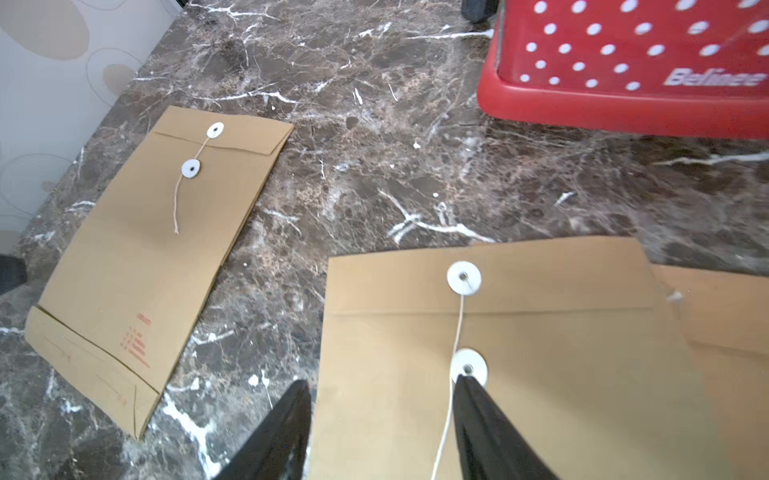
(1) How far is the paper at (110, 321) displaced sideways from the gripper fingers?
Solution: 310 millimeters to the left
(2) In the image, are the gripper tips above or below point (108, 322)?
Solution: Below
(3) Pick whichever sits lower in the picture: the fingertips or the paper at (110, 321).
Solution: The fingertips
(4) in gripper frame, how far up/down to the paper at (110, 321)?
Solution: 125 millimeters down
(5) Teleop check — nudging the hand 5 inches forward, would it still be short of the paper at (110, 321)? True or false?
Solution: True
